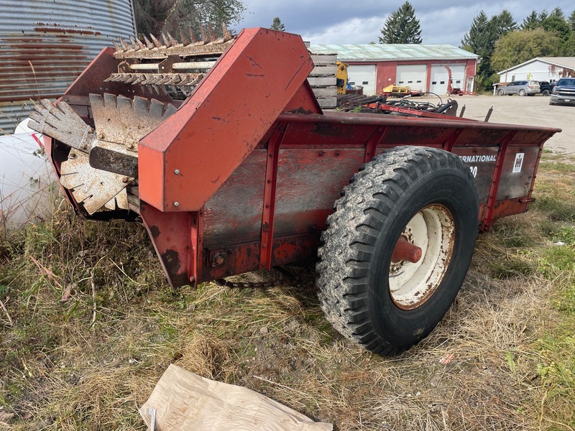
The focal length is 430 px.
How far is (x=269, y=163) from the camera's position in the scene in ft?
7.42

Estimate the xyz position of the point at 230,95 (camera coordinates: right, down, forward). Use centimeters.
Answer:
(-24, -51, 182)

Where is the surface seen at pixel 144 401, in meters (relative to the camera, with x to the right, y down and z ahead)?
(-0.74, 0.96, 2.21)

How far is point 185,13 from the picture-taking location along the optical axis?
12891 millimetres

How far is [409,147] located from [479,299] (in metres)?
1.37

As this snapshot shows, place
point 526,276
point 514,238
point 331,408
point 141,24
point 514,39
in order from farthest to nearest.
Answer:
1. point 514,39
2. point 141,24
3. point 514,238
4. point 526,276
5. point 331,408

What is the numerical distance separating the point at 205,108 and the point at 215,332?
154 cm

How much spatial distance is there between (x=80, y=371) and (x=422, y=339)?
2069 millimetres

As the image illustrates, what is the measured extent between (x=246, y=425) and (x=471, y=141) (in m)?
2.62

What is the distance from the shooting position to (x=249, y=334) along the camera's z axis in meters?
2.74

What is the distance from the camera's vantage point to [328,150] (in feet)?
8.10

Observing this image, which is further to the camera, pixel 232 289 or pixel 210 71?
pixel 232 289

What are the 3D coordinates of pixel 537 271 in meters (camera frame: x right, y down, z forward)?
(2.09, 0.47, 3.58)

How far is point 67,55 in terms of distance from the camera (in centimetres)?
592

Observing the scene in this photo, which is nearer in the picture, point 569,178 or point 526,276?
point 526,276

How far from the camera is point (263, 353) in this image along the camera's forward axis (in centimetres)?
259

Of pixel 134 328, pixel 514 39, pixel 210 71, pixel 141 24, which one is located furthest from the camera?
pixel 514 39

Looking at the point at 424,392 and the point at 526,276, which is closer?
the point at 424,392

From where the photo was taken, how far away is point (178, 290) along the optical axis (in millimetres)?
3262

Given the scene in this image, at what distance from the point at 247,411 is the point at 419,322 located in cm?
117

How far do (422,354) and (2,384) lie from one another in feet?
7.96

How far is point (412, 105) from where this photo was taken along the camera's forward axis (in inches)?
276

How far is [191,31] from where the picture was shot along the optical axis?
2406mm
